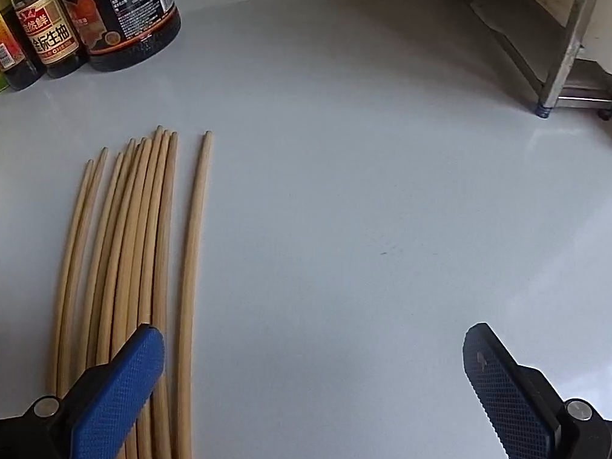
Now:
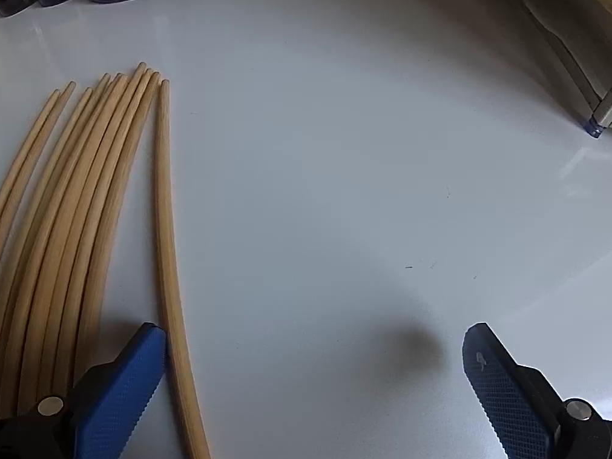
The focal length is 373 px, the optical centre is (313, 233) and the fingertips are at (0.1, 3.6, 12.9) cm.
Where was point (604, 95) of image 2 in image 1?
[545, 80]
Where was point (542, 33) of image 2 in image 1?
[490, 32]
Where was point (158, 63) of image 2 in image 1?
[173, 123]
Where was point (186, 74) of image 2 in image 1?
[197, 129]
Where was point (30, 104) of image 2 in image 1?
[69, 173]
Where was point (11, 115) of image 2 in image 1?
[55, 182]
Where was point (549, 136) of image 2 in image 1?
[506, 127]
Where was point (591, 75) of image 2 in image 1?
[534, 63]
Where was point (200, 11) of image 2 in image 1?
[195, 69]
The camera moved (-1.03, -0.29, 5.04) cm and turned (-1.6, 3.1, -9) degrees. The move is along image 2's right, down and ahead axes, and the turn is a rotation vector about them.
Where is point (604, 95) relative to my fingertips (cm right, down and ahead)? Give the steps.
Same point in image 1: (545, 80)
Lens distortion: too large to triangulate
Depth ≈ 16.8 cm
Right of the camera ≈ 18.2 cm
Down from the camera ≈ -8.6 cm
From the fingertips = (right, down, depth) - fingertips = (18.2, -8.6, 16.8) - (0.1, 3.6, 12.9) = (18.1, -12.2, 3.9) cm
If I closed now, would that point be between the fingertips? no
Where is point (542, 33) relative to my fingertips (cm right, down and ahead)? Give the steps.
Same point in image 1: (490, 32)
Lens distortion: too large to triangulate
Depth ≈ 21.2 cm
Right of the camera ≈ 17.3 cm
Down from the camera ≈ -15.1 cm
From the fingertips = (right, down, depth) - fingertips = (17.3, -15.1, 21.2) - (0.1, 3.6, 12.9) = (17.2, -18.7, 8.3) cm
If I closed now, would that point be between the fingertips? no
